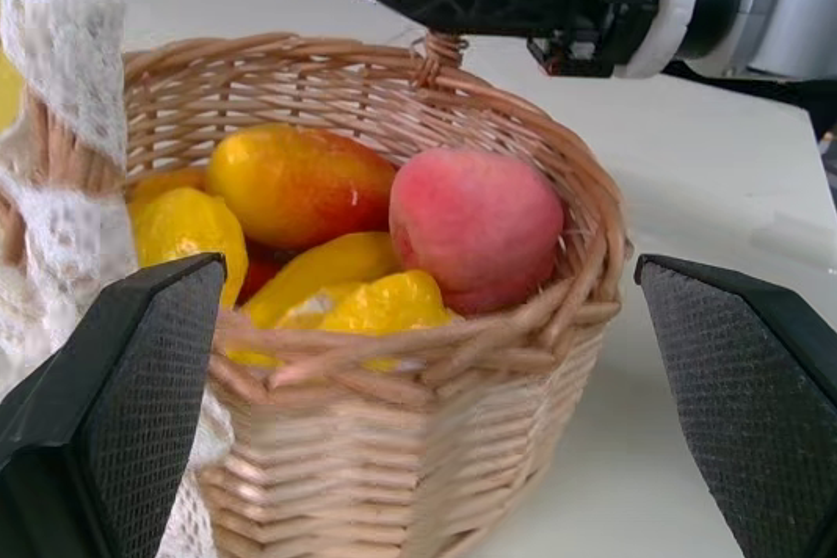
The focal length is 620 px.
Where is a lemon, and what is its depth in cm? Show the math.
Position in the image: (185, 221)
Endpoints: (139, 212), (246, 264)
Apparent size = √((246 - 139)² + (264 - 212)²) = 119 px
Real size ≈ 4.3 cm
Distance = focal length × real size / apparent size = 620 × 4.3 / 119 = 22.4 cm
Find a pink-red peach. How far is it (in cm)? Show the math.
Position in the image: (475, 213)
Endpoints: (391, 231), (560, 231)
Apparent size = 560 - 391 = 169 px
Real size ≈ 6.1 cm
Distance = focal length × real size / apparent size = 620 × 6.1 / 169 = 22.4 cm
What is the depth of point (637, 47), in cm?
24.2
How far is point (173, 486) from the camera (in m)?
0.08
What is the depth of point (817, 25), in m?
0.23
